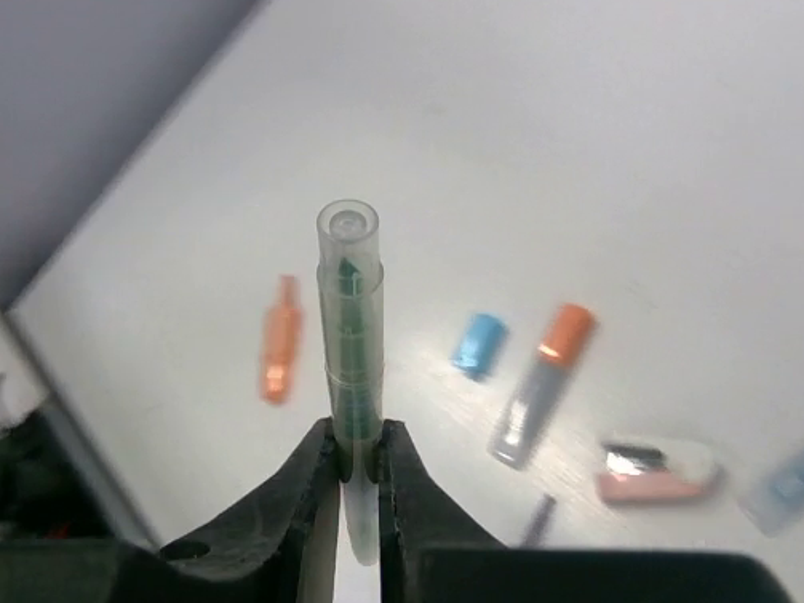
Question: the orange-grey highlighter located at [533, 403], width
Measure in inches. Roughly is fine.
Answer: About 1 inch.

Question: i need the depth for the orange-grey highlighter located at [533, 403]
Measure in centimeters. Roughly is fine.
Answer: About 42 centimeters.

